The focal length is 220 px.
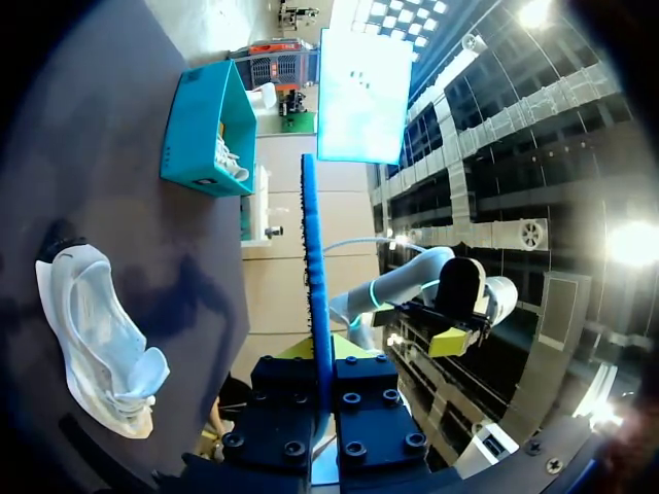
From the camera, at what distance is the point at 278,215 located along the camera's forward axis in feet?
7.833

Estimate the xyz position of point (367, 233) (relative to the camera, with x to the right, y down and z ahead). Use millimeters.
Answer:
(458, -219, 2488)

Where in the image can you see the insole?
[314, 279]

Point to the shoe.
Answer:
[98, 341]

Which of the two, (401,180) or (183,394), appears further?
(401,180)

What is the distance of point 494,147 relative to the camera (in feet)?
10.737

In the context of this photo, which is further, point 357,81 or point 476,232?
point 476,232

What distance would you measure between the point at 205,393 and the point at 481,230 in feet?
16.672

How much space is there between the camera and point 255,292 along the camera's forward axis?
224.2cm

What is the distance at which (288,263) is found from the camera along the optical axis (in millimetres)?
2336

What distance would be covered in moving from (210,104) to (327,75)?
115.7cm

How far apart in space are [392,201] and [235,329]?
23.607ft

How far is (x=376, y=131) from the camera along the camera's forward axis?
139.1 centimetres

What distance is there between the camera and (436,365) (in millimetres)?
4944

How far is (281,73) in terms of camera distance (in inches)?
85.75

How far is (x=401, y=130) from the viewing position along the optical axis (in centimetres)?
138.3

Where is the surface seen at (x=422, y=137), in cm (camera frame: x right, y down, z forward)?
(281.5, -339.3, 535.6)

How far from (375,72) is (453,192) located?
14.399 ft

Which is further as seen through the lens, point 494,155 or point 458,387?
point 458,387
